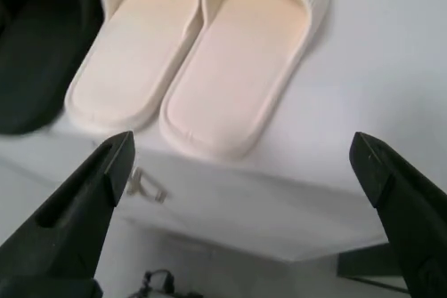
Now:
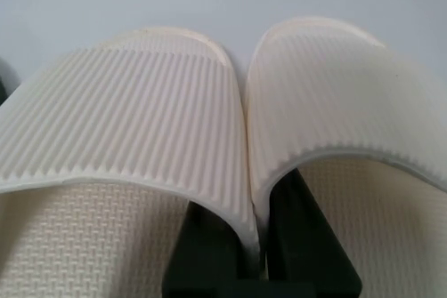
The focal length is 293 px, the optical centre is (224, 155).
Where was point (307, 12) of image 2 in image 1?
out of view
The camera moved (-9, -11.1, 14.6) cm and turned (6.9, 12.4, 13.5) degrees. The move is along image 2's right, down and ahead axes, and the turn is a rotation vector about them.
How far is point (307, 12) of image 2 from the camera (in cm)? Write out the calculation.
Same point in image 1: out of view, so can't triangulate
Estimated depth ~ 18.8 cm
